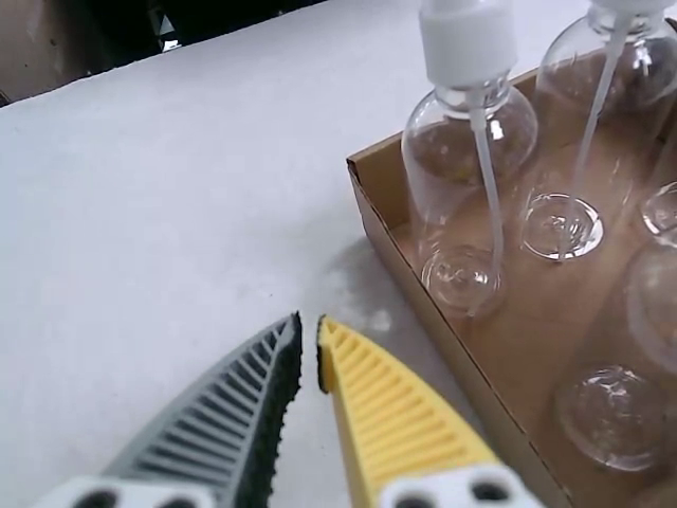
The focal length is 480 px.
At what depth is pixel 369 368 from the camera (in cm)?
11.4

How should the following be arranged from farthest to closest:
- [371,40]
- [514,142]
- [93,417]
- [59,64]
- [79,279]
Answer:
[59,64], [371,40], [79,279], [93,417], [514,142]

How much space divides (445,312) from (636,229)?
0.313ft

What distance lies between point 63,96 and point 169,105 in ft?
0.351

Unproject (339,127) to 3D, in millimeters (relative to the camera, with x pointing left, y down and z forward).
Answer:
(0, -79, 298)

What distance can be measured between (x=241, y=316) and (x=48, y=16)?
131.9 centimetres

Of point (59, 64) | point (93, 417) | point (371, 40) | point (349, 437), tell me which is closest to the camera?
point (349, 437)

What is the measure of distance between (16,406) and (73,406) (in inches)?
1.21

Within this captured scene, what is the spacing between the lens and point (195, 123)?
1.080ft

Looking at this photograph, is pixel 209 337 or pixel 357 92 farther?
pixel 357 92

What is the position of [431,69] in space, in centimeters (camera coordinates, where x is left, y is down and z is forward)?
(-2.4, -4.9, 12.7)

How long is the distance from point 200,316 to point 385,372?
144 mm

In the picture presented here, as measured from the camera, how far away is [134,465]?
0.083m

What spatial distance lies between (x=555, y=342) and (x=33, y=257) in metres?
0.283

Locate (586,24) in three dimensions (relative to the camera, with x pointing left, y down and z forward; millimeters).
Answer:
(-74, -69, 144)

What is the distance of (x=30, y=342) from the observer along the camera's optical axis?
0.243 meters

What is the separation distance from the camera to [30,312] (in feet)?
0.837

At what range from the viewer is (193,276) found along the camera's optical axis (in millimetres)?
248

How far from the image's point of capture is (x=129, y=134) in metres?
0.336

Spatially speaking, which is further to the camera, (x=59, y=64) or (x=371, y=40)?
(x=59, y=64)

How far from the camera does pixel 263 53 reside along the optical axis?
367mm

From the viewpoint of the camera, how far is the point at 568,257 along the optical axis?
8.64 inches
